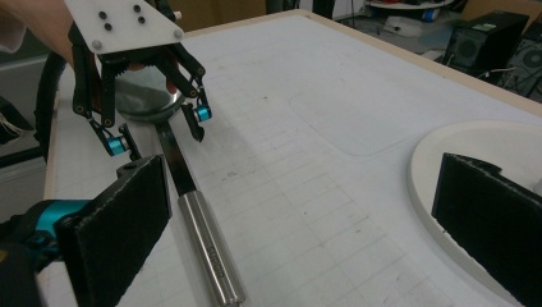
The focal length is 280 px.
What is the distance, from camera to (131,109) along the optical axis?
0.342 metres

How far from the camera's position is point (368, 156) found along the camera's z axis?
0.931 ft

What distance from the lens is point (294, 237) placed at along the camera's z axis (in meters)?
0.220

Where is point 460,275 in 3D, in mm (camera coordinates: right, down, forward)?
(131, 85, 190)

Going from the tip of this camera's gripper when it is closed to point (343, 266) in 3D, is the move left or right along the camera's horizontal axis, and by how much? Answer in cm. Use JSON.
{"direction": "right", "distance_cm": 4.3}

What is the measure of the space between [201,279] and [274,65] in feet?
1.150

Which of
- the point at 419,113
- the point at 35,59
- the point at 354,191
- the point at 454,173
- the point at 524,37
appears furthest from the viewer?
the point at 35,59

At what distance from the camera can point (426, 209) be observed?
0.720 feet

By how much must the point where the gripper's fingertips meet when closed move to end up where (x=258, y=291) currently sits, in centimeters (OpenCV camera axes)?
(-1.7, 8.8, 7.8)

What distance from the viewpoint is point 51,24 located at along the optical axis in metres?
0.223

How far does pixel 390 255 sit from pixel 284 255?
3.08 inches

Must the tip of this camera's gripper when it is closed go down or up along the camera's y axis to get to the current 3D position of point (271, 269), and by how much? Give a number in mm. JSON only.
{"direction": "down", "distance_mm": 78}

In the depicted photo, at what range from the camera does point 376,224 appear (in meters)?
0.224

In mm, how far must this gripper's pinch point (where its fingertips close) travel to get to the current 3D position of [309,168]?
166

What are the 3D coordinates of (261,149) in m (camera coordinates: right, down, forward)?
(-0.010, -0.004, 0.302)

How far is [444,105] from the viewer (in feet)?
1.130

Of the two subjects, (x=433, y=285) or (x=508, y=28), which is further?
(x=508, y=28)

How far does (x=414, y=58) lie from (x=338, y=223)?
1.175 feet

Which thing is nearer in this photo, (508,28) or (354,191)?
(354,191)

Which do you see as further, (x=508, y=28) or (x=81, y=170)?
(x=508, y=28)

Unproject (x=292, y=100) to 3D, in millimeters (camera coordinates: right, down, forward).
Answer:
(28, -70, 371)

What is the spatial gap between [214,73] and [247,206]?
275 millimetres

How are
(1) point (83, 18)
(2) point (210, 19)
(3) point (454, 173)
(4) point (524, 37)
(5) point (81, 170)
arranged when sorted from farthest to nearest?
(2) point (210, 19)
(4) point (524, 37)
(5) point (81, 170)
(1) point (83, 18)
(3) point (454, 173)

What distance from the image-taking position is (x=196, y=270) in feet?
0.669

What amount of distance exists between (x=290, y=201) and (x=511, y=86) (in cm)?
164.8

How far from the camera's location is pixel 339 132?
31.6cm

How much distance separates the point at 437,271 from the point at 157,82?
1.151 feet
